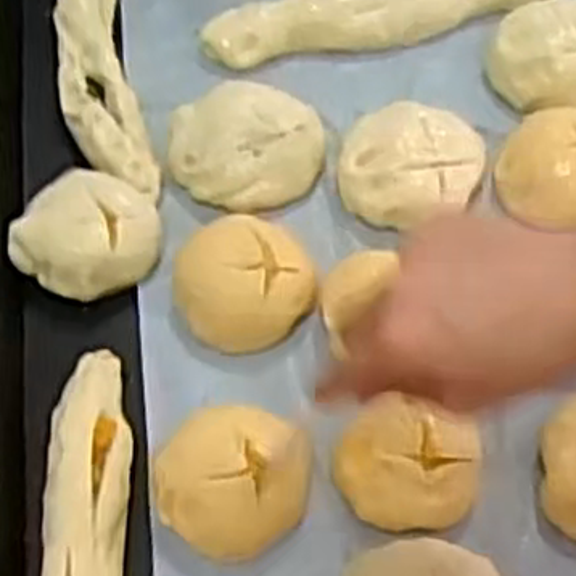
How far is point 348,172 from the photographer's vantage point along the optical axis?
643 millimetres

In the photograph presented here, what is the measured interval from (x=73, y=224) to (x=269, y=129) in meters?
0.122

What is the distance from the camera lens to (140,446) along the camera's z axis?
572 mm

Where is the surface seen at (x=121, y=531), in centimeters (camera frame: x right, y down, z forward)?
(-8.4, 12.2, 55.0)

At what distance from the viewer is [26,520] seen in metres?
0.558

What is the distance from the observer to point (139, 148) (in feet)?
2.133

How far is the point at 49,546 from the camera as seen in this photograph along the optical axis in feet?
1.786

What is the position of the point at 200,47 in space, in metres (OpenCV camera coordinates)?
(-0.053, -0.145, 0.697)

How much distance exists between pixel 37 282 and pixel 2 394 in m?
0.070

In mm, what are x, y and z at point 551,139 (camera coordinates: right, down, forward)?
(148, -83, 634)

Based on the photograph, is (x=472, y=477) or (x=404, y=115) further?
(x=404, y=115)

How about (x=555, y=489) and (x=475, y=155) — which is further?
(x=475, y=155)

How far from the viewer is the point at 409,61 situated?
2.321 feet

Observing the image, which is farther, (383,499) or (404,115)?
(404,115)

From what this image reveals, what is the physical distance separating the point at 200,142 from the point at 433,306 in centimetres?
27.1

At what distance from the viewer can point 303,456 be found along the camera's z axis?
0.543 metres

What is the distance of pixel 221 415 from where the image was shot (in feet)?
1.825

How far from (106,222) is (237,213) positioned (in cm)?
7.6

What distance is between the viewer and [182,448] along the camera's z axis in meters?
0.546

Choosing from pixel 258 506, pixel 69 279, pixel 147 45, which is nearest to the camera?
pixel 258 506

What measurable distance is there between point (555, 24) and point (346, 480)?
0.305 m

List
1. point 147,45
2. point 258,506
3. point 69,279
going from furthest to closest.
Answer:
point 147,45, point 69,279, point 258,506

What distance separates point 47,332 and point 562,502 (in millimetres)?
288
